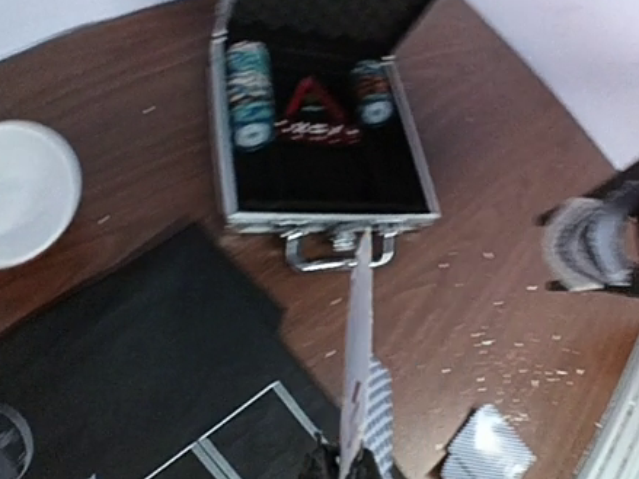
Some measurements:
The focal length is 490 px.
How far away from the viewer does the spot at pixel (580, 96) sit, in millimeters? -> 743
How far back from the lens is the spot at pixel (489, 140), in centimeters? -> 60.6
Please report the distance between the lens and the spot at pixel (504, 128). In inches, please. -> 24.8
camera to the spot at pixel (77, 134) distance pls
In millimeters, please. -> 400
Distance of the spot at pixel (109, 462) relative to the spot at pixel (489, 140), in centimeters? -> 55.9
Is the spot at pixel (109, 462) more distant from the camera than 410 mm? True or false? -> False
